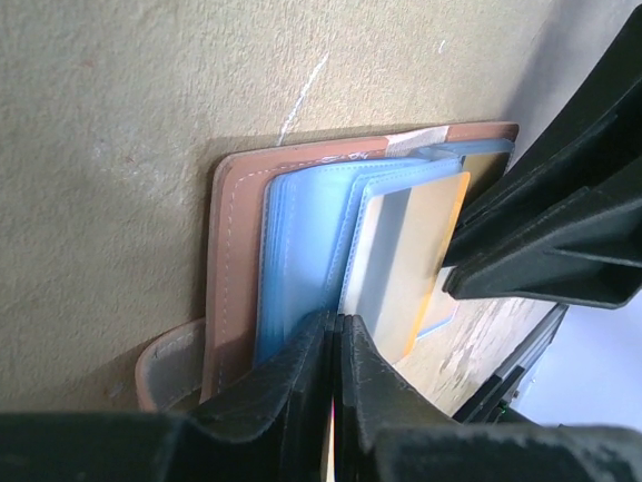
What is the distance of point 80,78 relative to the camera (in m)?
0.075

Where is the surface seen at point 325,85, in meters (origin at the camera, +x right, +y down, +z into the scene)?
(0.001, -0.037, 0.115)

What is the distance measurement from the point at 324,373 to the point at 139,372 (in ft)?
0.145

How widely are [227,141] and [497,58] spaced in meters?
0.125

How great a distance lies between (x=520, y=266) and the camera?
0.567 ft

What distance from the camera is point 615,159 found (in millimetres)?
174

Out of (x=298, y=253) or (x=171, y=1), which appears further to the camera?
(x=298, y=253)

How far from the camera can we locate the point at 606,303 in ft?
0.607

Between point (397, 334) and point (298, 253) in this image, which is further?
point (397, 334)

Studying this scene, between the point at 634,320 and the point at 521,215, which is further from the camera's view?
the point at 634,320

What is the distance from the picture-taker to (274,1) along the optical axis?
3.72 inches

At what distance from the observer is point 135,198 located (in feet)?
0.299

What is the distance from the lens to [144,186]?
91mm

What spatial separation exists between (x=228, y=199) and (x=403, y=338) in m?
0.118

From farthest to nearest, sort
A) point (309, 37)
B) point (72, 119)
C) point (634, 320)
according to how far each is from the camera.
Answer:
1. point (634, 320)
2. point (309, 37)
3. point (72, 119)

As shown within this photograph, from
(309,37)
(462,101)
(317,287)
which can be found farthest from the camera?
(462,101)

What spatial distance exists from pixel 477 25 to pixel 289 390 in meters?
0.134

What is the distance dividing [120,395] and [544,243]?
141 mm

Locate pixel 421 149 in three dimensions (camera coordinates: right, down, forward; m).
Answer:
(0.033, -0.030, 0.157)

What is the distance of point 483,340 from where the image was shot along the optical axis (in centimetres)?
38.1

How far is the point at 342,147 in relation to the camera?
0.126 metres

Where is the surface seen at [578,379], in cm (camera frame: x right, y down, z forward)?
(42.1, 22.6, 75.2)

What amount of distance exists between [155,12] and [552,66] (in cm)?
20.8
